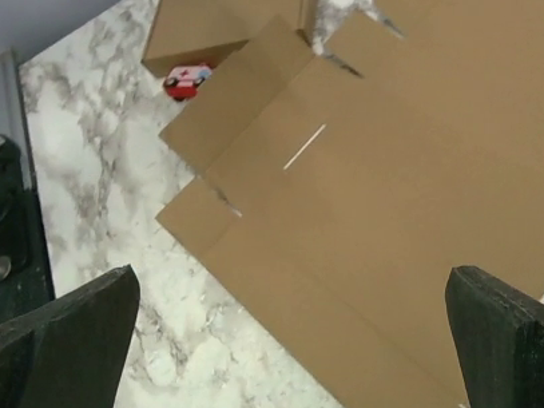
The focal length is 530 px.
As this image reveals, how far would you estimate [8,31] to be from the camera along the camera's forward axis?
0.80 metres

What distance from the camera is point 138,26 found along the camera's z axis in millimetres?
718

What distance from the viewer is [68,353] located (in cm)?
11.0

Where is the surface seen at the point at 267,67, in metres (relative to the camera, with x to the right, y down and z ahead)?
(-0.003, -0.141, 0.548)

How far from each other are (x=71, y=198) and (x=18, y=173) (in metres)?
0.10

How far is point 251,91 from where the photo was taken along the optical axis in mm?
547

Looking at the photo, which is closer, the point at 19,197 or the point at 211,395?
the point at 211,395

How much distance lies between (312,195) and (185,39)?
257 millimetres

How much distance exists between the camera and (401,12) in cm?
54.5

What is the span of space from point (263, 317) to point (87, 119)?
1.217 ft

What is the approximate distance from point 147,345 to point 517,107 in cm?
39.1

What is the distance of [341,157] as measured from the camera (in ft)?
1.61

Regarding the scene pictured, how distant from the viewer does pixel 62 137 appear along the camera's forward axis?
0.67 meters

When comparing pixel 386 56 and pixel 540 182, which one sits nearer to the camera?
pixel 540 182

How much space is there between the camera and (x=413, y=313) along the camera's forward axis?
0.40 m

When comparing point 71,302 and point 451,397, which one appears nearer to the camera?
point 71,302

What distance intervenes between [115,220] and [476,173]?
0.37 meters

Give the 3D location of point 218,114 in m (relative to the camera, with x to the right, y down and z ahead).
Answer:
(-0.053, -0.090, 0.539)

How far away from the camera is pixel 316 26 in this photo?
585 millimetres

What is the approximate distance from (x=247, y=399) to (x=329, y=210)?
0.17 m

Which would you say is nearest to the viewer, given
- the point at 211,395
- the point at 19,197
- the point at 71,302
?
the point at 71,302

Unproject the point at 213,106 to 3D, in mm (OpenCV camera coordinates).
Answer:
(-58, -98, 536)

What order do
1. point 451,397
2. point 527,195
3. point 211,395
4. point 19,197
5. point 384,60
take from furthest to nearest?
1. point 19,197
2. point 384,60
3. point 211,395
4. point 527,195
5. point 451,397
